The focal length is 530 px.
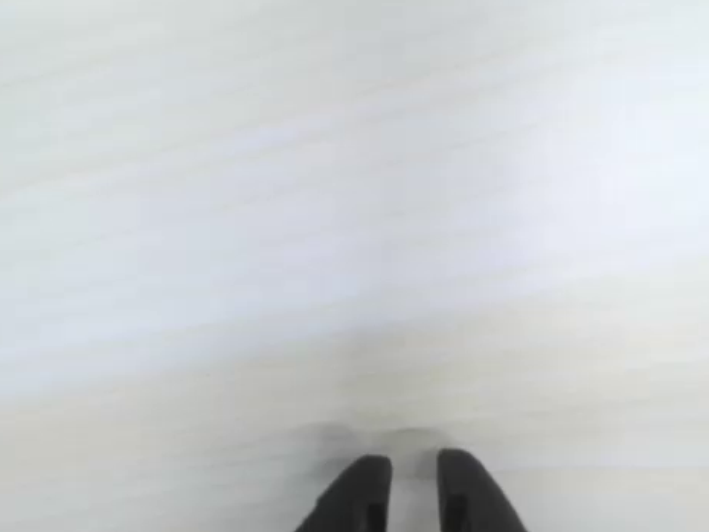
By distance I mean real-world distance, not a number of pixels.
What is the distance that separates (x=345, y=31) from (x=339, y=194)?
38 mm

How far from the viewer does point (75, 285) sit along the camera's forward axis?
0.14 meters

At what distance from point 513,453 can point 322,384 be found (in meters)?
0.05

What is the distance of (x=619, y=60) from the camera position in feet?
0.41

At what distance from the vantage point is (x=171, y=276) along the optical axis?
13.1cm

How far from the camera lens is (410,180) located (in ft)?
0.42

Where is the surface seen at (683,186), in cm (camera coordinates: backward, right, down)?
(-12.0, 7.2, -1.7)

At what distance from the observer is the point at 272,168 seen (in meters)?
0.13

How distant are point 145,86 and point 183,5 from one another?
2.2 centimetres

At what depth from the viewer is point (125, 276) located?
133 millimetres

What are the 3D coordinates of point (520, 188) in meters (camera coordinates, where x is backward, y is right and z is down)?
(-0.125, 0.038, -0.018)

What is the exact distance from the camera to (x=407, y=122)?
0.13 metres

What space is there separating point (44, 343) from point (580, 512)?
13.8 cm

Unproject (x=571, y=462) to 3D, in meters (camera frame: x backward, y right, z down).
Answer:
(-0.120, 0.050, 0.045)

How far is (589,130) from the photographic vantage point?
0.12 m

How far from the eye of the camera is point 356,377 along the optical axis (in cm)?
12.5

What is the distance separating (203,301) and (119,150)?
0.04 m
